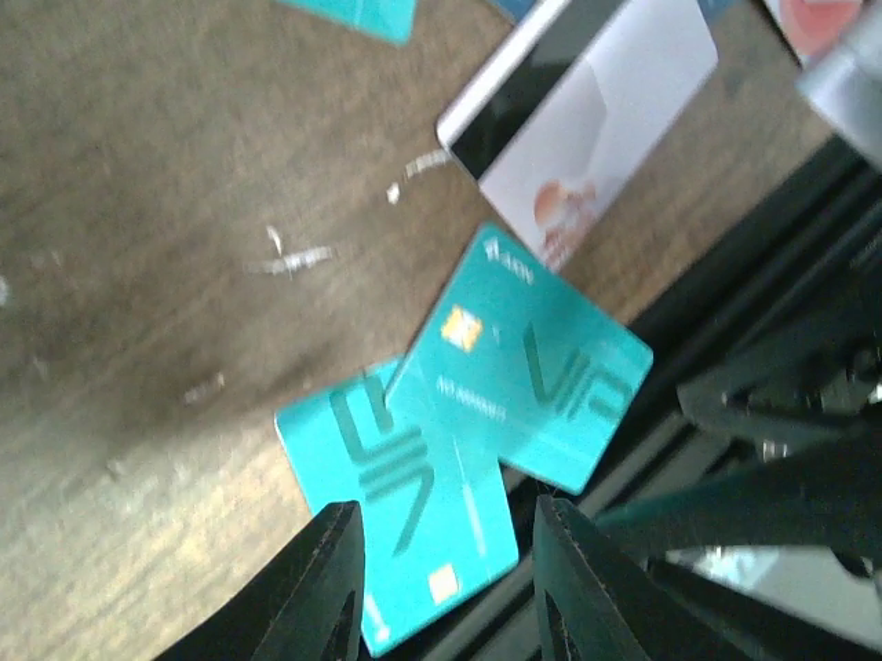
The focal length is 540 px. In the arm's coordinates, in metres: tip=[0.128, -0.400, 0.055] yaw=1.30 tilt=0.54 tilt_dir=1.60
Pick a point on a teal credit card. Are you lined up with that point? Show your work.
Teal credit card: pixel (531, 375)
Where the gripper would land: (354, 429)
Error right in the image ≈ 0.054 m
Error up in the image ≈ 0.004 m
Image right, in the arm's axes = (cos(yaw), sin(yaw)) = (cos(1.30), sin(1.30)) = (0.267, 0.964)
Image up, in the arm's axes = (-sin(yaw), cos(yaw)) = (-0.964, 0.267)
Move = error right × image right + error up × image up = 0.054 × (0.267, 0.964) + 0.004 × (-0.964, 0.267) = (0.011, 0.053) m
Target = tip + move = (0.128, -0.400) + (0.011, 0.053) = (0.139, -0.347) m
Length of the move = √(0.011² + 0.053²) = 0.054 m
Lined up (within 0.02 m)? 0.054 ≥ 0.02, so no
